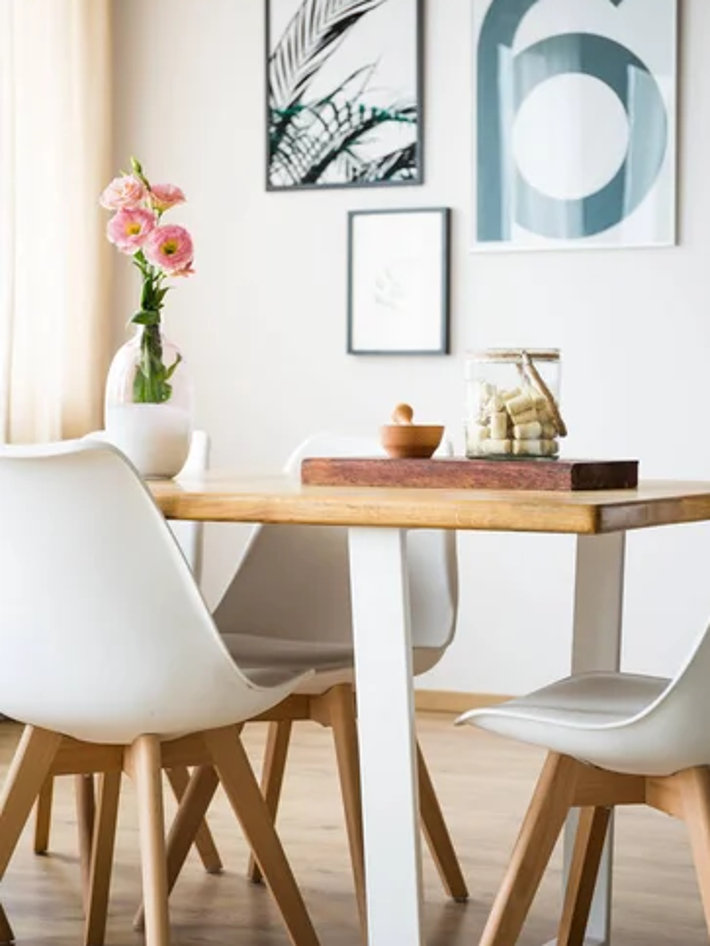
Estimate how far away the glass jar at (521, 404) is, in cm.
229.5
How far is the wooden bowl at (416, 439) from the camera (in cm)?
242.2
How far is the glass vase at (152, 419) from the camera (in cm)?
255.3
